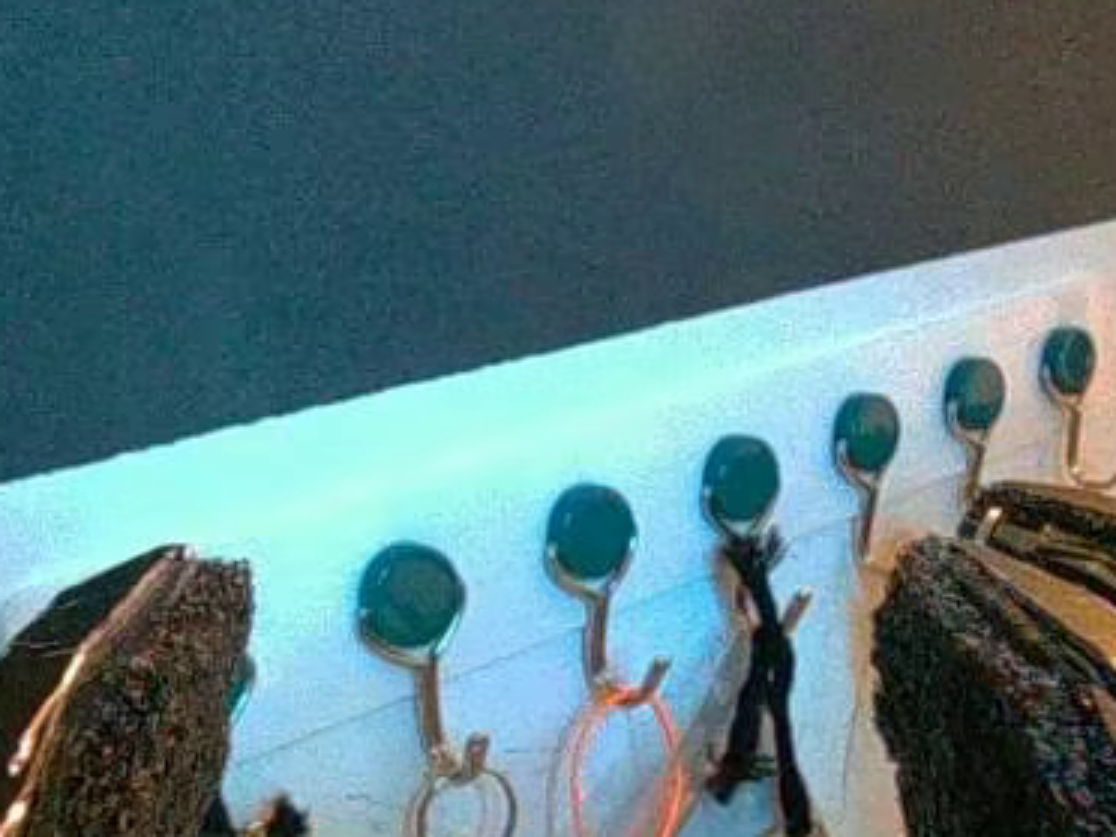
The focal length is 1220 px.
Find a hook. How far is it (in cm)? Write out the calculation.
Location: (865, 424)
Edge pixels: (867, 394), (867, 562)
Apparent size = 562 − 394 = 168 px
True size ≈ 3.9 cm
Distance = focal length × true size / apparent size = 1220 × 3.9 / 168 = 28.3 cm
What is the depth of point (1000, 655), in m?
0.09
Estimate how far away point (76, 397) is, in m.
0.18
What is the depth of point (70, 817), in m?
0.08
